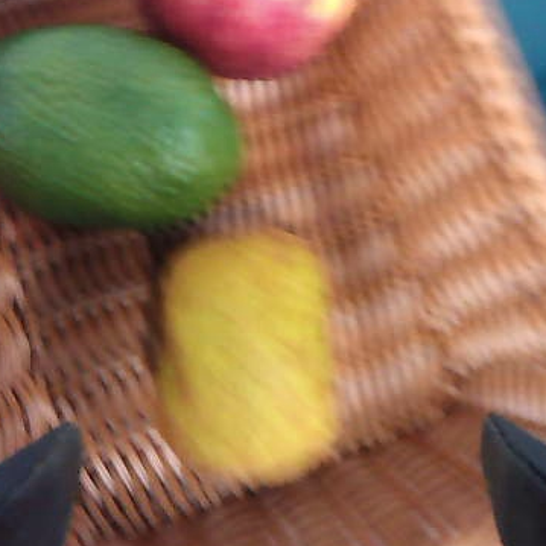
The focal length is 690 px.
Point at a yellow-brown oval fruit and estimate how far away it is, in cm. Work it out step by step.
Pixel: (245, 355)
Edges: (235, 237), (254, 484)
Size in the image = √((254 - 235)² + (484 - 237)²) = 248 px
True size ≈ 6.7 cm
Distance from the camera = focal length × true size / size in the image = 690 × 6.7 / 248 = 18.6 cm
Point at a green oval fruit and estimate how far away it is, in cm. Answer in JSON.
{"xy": [93, 125], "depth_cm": 18.5}
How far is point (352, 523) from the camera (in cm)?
19.7
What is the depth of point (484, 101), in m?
0.205
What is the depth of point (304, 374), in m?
0.185
